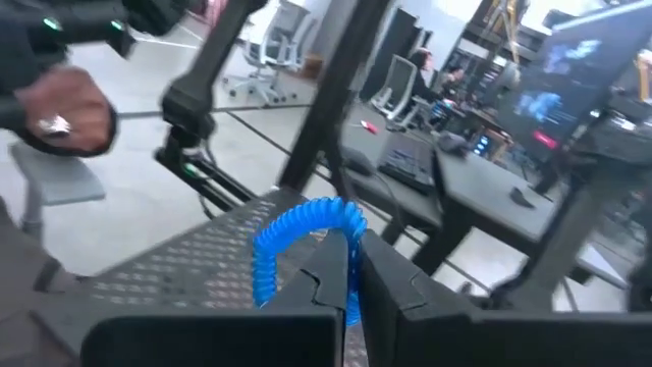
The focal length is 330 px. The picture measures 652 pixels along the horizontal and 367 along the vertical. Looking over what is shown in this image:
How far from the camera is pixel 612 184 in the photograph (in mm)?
412

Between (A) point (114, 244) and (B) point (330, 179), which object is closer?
(B) point (330, 179)

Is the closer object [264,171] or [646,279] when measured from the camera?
[646,279]

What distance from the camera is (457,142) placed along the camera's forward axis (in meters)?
1.054

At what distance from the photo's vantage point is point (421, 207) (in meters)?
0.815

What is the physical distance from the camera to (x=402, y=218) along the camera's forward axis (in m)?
0.796

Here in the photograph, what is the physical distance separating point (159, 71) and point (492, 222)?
350.9cm

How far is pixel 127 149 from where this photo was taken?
209.5 centimetres

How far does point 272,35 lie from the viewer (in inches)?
135.39

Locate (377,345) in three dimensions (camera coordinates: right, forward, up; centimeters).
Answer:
(1.3, 7.5, -3.7)

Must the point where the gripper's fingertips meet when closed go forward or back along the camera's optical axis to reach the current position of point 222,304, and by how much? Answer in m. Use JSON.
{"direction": "forward", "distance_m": 0.171}

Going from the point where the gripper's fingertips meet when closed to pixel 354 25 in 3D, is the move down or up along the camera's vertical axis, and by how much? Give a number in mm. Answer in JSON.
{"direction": "up", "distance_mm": 222}

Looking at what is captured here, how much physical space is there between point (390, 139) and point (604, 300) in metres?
3.457

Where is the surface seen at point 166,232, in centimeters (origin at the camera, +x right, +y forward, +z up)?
(-79.2, 166.7, -24.2)

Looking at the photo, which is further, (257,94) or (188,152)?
(257,94)

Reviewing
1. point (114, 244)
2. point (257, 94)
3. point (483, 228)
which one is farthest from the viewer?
point (257, 94)

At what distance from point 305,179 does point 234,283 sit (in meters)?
0.227

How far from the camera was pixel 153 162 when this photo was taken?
6.865 ft

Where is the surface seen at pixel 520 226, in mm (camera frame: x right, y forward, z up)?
(465, 774, -98)

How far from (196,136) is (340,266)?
0.601 metres

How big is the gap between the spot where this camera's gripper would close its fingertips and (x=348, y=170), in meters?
0.721

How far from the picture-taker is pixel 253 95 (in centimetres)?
382.8

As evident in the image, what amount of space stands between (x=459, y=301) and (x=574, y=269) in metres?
0.933

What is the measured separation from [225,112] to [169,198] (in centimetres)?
146.2

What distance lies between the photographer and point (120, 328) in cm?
3.3

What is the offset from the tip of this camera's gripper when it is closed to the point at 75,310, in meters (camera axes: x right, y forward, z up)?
(-0.181, 0.116, -0.068)

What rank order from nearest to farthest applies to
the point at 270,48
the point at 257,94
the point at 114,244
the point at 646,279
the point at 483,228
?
1. the point at 646,279
2. the point at 483,228
3. the point at 114,244
4. the point at 270,48
5. the point at 257,94
